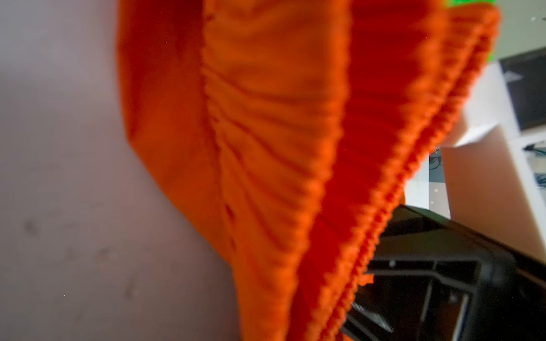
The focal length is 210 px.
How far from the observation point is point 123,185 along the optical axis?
6.7 centimetres

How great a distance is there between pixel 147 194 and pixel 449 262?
0.113m

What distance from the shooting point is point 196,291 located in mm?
89

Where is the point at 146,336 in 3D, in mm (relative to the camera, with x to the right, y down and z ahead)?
(-43, 52, 76)

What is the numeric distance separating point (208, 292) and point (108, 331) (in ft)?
0.110

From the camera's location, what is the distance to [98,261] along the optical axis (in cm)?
6.4

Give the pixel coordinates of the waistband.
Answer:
(275, 127)

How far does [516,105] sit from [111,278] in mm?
148

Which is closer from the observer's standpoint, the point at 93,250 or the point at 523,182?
the point at 93,250

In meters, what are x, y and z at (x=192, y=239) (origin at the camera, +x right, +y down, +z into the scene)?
(-0.032, 0.025, 0.086)

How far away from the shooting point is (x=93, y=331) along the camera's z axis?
0.065 metres

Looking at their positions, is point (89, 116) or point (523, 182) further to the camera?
point (523, 182)

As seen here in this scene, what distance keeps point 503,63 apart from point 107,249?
14.8cm

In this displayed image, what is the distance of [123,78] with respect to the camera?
6.3cm

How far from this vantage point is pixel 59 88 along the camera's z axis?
0.181ft

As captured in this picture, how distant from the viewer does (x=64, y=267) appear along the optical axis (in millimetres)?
59

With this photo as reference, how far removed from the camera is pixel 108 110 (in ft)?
0.203

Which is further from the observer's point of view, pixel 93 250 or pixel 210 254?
pixel 210 254
